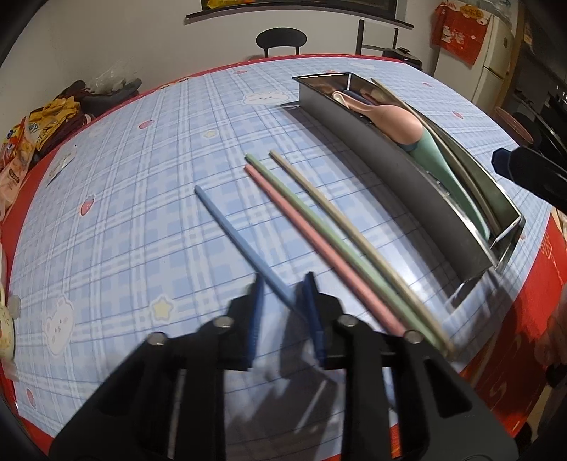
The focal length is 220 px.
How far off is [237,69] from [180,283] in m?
0.453

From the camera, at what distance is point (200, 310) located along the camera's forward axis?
0.398 feet

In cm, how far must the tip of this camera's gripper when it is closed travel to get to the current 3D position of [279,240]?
3.1

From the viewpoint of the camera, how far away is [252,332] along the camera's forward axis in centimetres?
7.6

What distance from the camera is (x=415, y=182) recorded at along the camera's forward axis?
136 mm

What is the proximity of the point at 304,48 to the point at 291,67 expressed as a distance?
96.9 centimetres

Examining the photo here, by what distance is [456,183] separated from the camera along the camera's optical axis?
0.153 metres

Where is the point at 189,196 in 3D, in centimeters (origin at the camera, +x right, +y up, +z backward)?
(-7.9, 2.6, -17.2)

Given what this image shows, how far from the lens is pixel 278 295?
12.7 centimetres

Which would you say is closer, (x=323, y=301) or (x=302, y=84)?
(x=323, y=301)

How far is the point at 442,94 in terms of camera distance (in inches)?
13.33

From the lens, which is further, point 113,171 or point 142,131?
point 142,131

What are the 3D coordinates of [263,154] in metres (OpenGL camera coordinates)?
(-0.019, 0.069, -0.198)

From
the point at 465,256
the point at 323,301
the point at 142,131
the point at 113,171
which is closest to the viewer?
the point at 323,301

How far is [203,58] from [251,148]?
3.621ft

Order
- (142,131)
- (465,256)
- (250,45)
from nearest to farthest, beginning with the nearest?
(465,256) < (142,131) < (250,45)

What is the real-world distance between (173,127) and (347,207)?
24.3 cm

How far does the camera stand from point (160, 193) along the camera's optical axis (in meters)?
0.176

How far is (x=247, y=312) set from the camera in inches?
3.37

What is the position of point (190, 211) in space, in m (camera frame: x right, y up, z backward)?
(-0.074, 0.013, -0.163)

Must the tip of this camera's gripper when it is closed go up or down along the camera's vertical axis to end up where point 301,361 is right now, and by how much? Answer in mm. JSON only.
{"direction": "down", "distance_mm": 40}

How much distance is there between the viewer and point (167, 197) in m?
0.173

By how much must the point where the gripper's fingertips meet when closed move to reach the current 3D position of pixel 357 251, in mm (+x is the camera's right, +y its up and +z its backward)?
(50, 19, -10)

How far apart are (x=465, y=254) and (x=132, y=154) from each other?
35.3 centimetres

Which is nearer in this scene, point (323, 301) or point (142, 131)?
point (323, 301)

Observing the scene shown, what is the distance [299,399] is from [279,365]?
24 millimetres

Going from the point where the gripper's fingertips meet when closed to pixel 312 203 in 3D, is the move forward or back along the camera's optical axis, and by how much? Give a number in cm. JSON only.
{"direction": "forward", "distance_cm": 3.4}
